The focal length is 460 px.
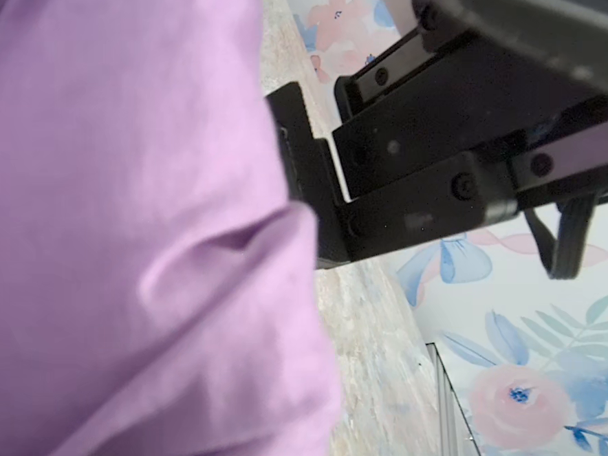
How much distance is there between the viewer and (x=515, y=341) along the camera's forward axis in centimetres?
77.7

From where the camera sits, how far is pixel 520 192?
0.15 meters

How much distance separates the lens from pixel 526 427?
0.83m

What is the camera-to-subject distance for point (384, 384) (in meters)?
0.43

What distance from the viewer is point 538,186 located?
150mm

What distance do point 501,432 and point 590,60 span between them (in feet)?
2.85

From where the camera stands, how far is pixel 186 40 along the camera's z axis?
0.06 metres

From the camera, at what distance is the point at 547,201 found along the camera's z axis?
0.487ft

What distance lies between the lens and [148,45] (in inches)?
2.32

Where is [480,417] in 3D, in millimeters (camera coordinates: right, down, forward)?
(263, 283, 830)

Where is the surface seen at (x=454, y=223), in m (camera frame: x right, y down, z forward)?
(0.041, -0.001, 0.153)

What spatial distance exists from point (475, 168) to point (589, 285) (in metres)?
0.67

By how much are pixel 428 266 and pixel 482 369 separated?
180 mm

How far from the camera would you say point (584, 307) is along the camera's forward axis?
745mm

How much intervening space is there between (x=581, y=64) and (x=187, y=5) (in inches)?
2.05

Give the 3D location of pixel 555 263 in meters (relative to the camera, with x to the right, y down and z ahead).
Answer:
(0.071, 0.010, 0.163)
